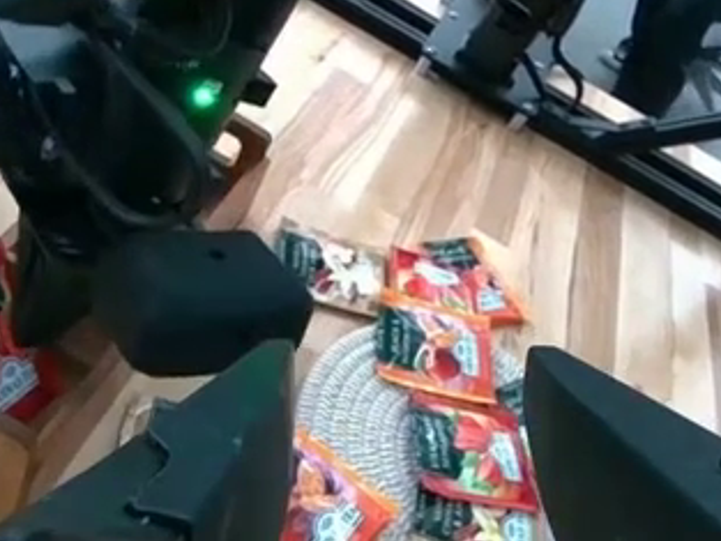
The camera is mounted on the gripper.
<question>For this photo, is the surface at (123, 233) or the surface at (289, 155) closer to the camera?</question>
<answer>Checking the surface at (123, 233) against the surface at (289, 155), the one with less depth is the surface at (123, 233).</answer>
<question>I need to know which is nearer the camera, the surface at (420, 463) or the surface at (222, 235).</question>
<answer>Of the surface at (420, 463) and the surface at (222, 235), the camera is closer to the surface at (222, 235).</answer>
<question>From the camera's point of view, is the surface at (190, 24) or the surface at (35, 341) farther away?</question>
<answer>Between the surface at (35, 341) and the surface at (190, 24), the one lying at greater depth is the surface at (35, 341).</answer>
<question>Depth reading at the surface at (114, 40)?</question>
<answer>The distance from the camera to the surface at (114, 40) is 8.8 in.</answer>
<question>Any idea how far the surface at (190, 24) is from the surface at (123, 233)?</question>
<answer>Going straight from the surface at (190, 24) to the surface at (123, 233) covers 2.8 in.</answer>
